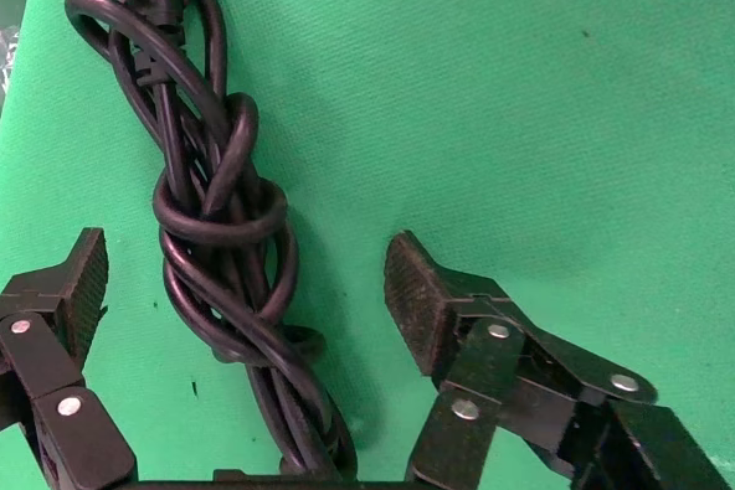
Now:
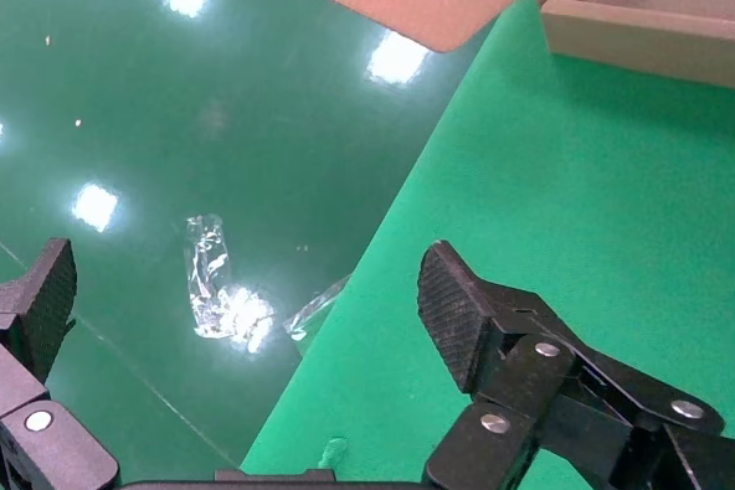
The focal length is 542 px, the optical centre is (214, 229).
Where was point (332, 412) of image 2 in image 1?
hidden
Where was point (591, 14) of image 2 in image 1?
out of view
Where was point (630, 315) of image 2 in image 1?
[399, 74]
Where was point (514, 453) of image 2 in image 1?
on the gripper
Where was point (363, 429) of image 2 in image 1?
hidden
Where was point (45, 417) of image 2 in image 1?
on the gripper
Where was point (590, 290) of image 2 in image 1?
[343, 41]
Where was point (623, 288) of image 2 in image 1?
[390, 28]
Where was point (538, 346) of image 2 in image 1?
on the gripper
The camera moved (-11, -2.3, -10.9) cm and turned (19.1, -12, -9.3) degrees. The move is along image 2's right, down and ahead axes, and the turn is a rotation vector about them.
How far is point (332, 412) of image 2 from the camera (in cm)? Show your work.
In image 1: hidden, so can't triangulate
Estimated depth ~ 32.8 cm
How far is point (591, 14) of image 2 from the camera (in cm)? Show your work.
In image 1: out of view, so can't triangulate
Estimated depth ~ 23.0 cm
